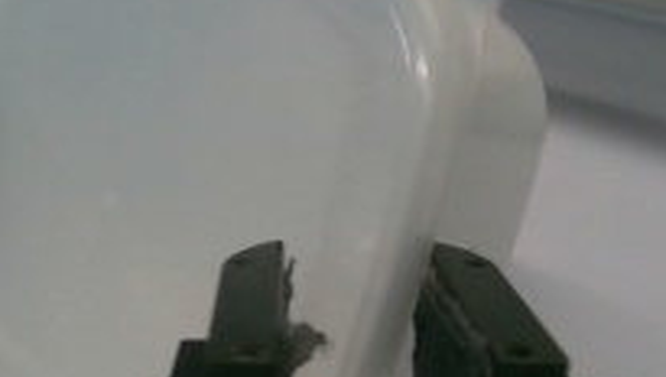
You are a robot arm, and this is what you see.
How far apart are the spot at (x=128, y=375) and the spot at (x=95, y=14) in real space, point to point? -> 74 mm
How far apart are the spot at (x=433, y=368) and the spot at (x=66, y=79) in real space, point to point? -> 101 mm
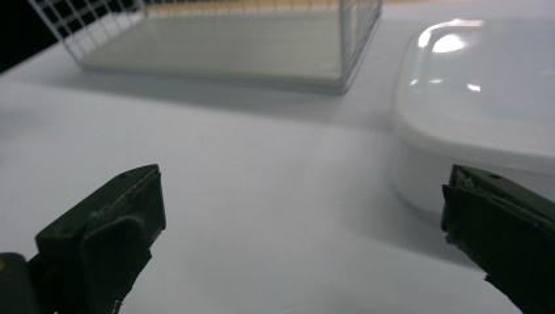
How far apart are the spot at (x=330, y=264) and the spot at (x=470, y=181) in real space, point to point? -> 103 mm
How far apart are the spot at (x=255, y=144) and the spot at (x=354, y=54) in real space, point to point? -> 147 mm
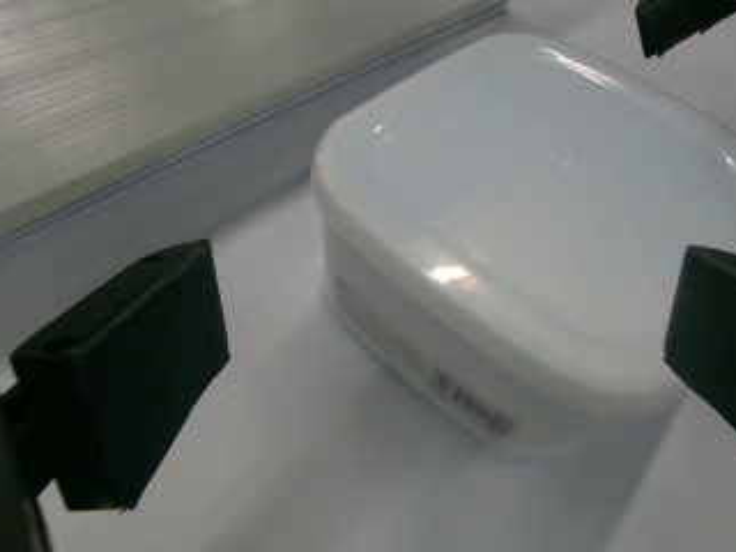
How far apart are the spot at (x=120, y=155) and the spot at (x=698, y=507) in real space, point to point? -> 235 mm
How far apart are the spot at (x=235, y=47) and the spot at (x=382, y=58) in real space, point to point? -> 75 mm
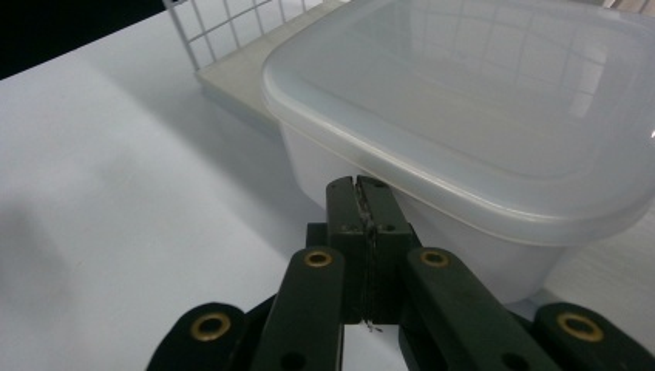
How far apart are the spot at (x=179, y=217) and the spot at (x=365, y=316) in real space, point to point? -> 141 mm
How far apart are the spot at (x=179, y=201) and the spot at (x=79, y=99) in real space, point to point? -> 162 mm
